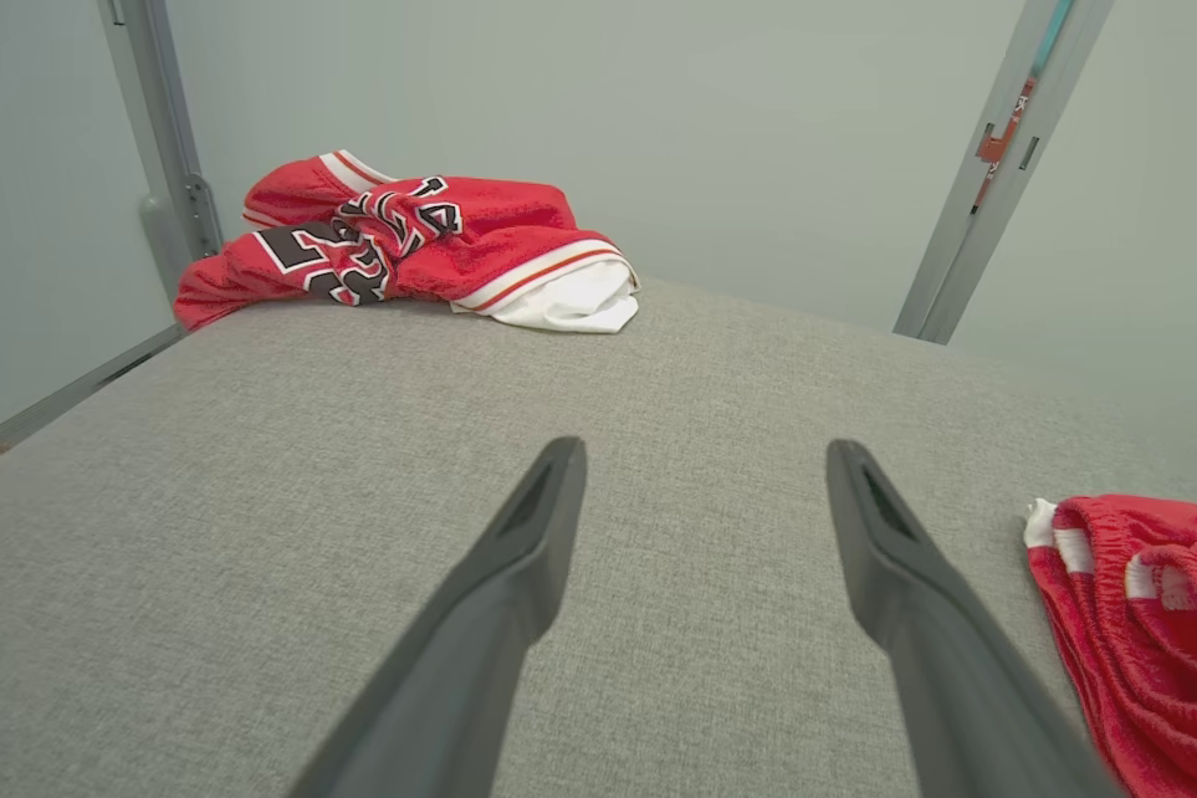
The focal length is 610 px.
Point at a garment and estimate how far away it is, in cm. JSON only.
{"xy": [369, 238], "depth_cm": 36.1}
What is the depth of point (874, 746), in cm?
20.3
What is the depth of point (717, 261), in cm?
77.0
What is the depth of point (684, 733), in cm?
19.7
